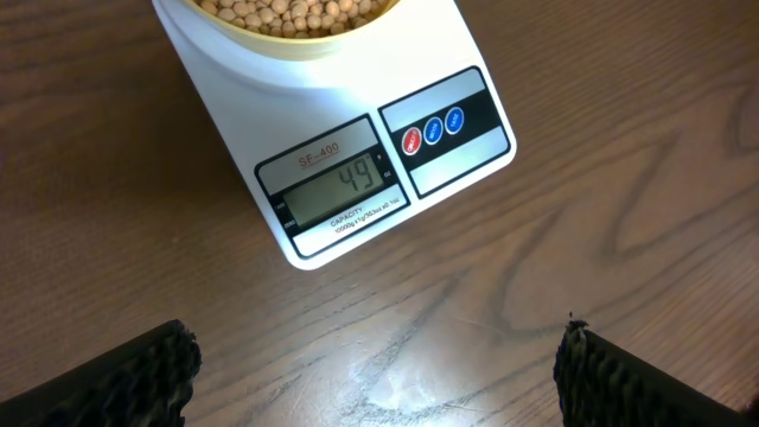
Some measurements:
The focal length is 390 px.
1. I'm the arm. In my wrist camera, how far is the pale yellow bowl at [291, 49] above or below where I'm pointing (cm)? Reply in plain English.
Viewed through the wrist-mounted camera, the pale yellow bowl at [291, 49] is displaced vertically from the gripper's boresight by 6.3 cm up.
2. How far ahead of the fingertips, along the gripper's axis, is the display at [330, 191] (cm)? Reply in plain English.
Ignoring sideways offset, the display at [330, 191] is ahead of the fingertips along the gripper's axis by 11.8 cm.
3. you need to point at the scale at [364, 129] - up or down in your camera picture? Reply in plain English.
For the jaws to point directly at the scale at [364, 129], the camera frame direction is up.
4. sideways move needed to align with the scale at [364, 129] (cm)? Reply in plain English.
I need to move sideways to line up with the scale at [364, 129], and the move is 0.9 cm to the left.
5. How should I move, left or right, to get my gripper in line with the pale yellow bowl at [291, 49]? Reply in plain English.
To line up with the pale yellow bowl at [291, 49], the gripper must shift left.
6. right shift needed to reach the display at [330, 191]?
No
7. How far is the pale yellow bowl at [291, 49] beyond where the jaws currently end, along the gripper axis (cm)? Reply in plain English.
In the gripper's forward direction, the gap from the tips to the pale yellow bowl at [291, 49] measures 10.8 cm.
